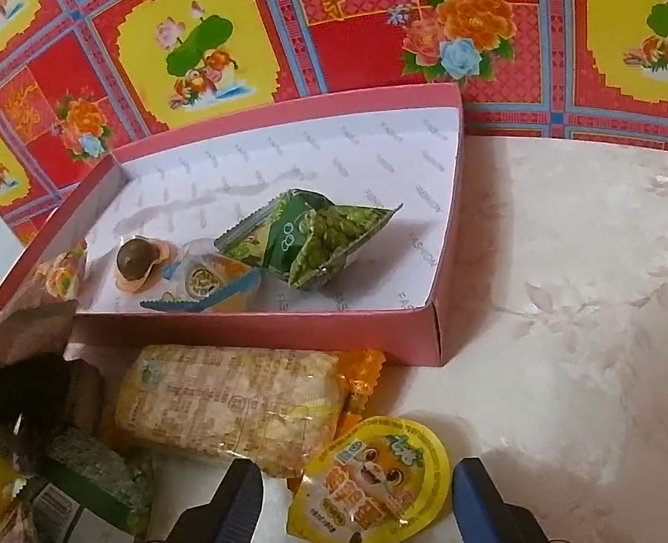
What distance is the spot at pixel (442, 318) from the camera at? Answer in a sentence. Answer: In camera coordinates, the spot at pixel (442, 318) has a depth of 13.8 centimetres.
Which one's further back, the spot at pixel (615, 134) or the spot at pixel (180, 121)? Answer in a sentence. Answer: When the spot at pixel (615, 134) and the spot at pixel (180, 121) are compared by camera distance, the farther is the spot at pixel (180, 121).
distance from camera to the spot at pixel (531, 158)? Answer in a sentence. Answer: The distance from the camera to the spot at pixel (531, 158) is 21.9 centimetres.
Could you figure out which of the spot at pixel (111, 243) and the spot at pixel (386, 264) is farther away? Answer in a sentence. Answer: Of the spot at pixel (111, 243) and the spot at pixel (386, 264), the more distant from the viewpoint is the spot at pixel (111, 243).
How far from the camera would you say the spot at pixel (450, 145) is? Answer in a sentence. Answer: In this image, the depth of the spot at pixel (450, 145) is roughly 23.9 centimetres.
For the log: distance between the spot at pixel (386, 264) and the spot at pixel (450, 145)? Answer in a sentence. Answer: From the spot at pixel (386, 264) to the spot at pixel (450, 145) it is 10.0 centimetres.
